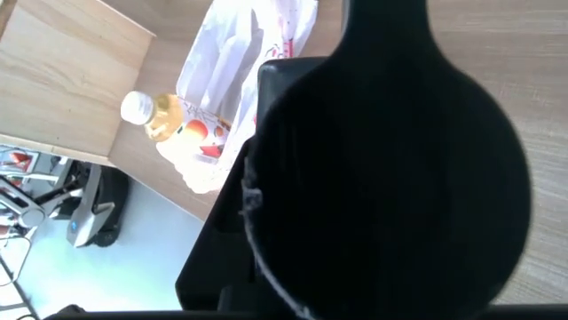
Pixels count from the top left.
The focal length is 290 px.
depth reading for the bottle seen at (164, 117) = 385 millimetres
the spot at pixel (27, 87) distance to camera = 569 millimetres
the spot at pixel (47, 196) distance from viewpoint = 1739 millimetres
the spot at pixel (75, 251) observed depth = 2050 millimetres
the spot at pixel (89, 107) camera range = 658 millimetres
camera-nearest of the spot at pixel (215, 60) and the spot at pixel (2, 252) = the spot at pixel (215, 60)
depth at the spot at pixel (107, 14) = 633 millimetres
